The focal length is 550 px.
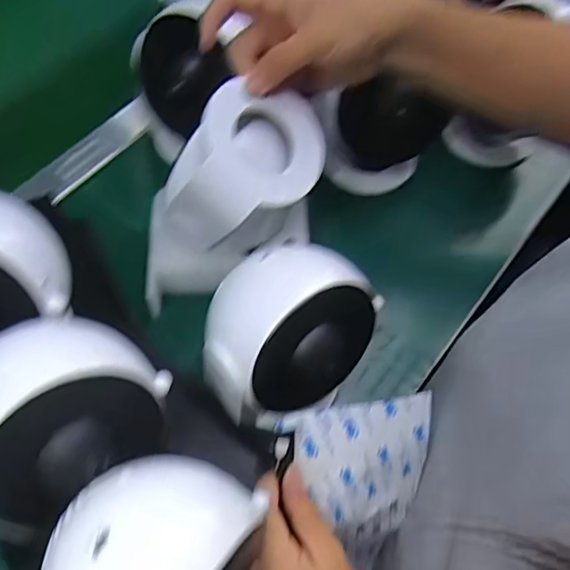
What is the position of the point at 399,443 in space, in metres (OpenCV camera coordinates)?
(0.071, 0.100, 0.346)

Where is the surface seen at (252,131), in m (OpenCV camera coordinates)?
(-0.023, -0.100, 0.374)

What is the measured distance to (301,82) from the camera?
1.262ft

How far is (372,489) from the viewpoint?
0.352 meters

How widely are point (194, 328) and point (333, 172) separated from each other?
19.4 centimetres

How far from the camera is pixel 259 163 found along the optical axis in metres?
0.372

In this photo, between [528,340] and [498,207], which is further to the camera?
[498,207]

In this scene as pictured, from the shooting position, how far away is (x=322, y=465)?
33.7 cm

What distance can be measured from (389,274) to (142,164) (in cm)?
27.6

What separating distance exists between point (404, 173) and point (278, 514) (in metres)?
0.335

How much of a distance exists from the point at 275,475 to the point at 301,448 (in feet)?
0.096

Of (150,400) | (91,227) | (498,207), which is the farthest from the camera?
(498,207)

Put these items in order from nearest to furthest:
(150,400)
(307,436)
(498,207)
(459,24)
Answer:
(150,400) < (307,436) < (459,24) < (498,207)

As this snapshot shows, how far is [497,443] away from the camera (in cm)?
29.3

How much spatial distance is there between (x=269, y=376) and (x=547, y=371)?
0.477 feet

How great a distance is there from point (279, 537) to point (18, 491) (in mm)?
144

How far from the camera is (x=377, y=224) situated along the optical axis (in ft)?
1.845

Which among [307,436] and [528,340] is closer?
[528,340]

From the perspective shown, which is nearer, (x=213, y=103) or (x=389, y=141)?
(x=213, y=103)

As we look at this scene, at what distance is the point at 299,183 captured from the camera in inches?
15.09

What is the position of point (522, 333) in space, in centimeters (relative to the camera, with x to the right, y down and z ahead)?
(12.3, 2.6, 30.3)

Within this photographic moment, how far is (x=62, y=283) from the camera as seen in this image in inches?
12.16

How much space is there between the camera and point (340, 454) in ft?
1.107
